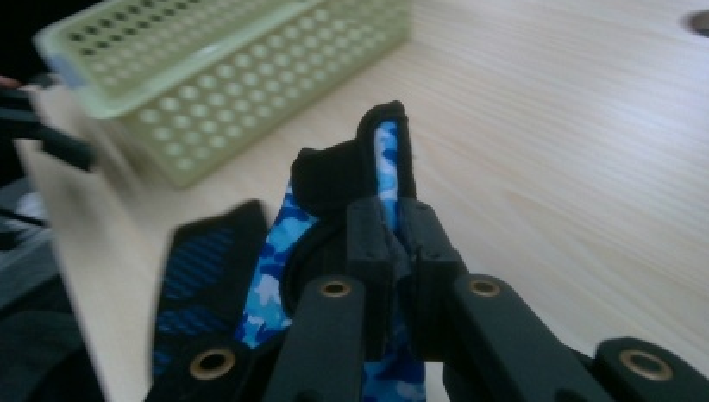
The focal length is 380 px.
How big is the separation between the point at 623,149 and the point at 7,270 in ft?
5.196

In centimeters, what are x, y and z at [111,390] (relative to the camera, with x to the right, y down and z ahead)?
(-13.8, 10.8, 21.0)

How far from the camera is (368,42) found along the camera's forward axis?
0.341 meters

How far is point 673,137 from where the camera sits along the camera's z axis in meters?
0.246

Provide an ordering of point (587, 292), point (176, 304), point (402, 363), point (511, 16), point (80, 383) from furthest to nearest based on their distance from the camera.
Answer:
point (511, 16) → point (80, 383) → point (176, 304) → point (587, 292) → point (402, 363)

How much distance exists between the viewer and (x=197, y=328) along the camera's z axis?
213 millimetres

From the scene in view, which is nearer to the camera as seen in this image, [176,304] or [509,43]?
[176,304]

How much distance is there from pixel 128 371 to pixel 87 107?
0.551 feet

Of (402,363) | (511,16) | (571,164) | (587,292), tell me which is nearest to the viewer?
(402,363)

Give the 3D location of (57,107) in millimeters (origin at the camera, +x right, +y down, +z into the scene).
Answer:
(-336, -106, 419)

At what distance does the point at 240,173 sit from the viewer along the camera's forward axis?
0.300 m

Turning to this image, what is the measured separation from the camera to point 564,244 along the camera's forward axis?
0.705ft

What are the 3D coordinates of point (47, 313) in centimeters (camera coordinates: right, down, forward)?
(-29.2, 10.7, 35.1)

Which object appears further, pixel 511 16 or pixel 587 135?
pixel 511 16

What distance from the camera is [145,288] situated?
0.249 metres

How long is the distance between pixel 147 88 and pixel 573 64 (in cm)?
41.9

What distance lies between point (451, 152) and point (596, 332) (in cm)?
14.2

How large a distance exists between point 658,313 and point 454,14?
0.322m

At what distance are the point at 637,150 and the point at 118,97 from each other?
0.474 m

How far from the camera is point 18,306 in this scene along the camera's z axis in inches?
15.45

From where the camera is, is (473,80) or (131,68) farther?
(131,68)

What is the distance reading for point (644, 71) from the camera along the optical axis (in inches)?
11.31

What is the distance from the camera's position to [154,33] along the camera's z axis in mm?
395
